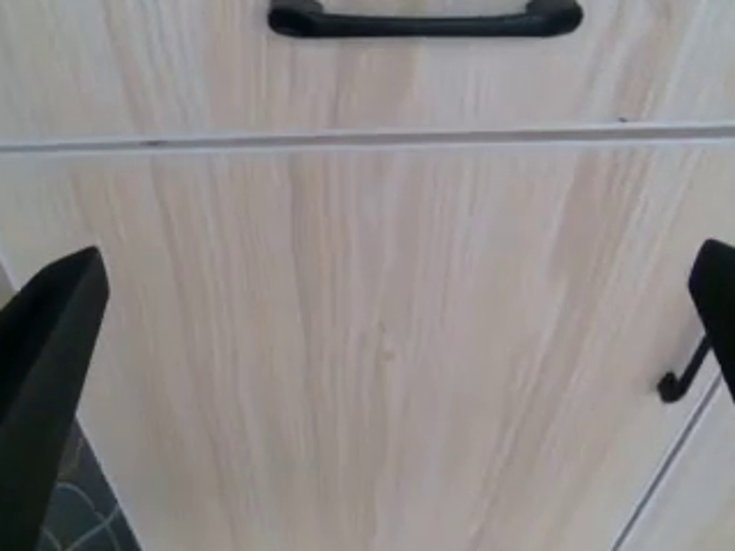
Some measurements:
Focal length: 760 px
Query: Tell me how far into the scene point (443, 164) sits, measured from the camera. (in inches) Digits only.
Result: 16.3
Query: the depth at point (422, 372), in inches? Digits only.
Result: 22.4
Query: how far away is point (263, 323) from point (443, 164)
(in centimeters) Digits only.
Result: 16.9
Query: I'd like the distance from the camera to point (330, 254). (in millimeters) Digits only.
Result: 458
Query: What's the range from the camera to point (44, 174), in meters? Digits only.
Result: 0.388
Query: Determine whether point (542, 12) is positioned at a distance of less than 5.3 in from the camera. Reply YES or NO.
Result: NO.
